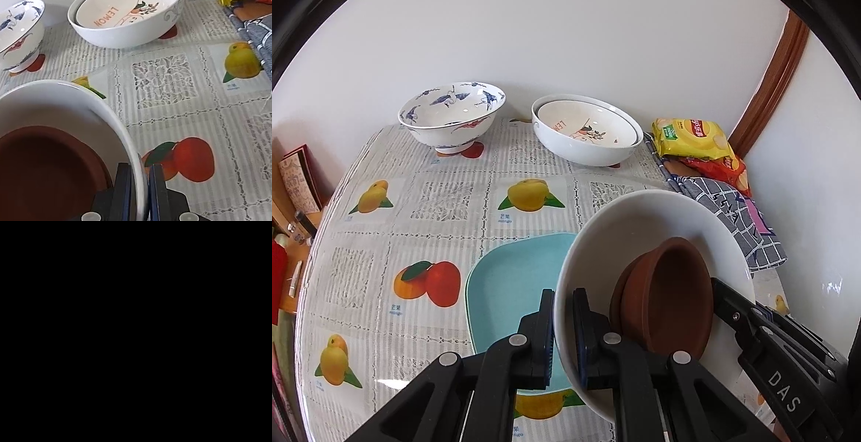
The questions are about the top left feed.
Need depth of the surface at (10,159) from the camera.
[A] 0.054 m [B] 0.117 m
[B]
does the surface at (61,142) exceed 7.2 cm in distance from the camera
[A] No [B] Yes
[B]
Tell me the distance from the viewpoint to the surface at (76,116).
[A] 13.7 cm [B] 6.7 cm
[A]
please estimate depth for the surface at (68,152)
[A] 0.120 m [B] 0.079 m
[A]
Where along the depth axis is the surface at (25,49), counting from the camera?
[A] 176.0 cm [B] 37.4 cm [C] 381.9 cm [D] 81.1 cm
[B]
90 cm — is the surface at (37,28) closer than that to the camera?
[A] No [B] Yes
[B]
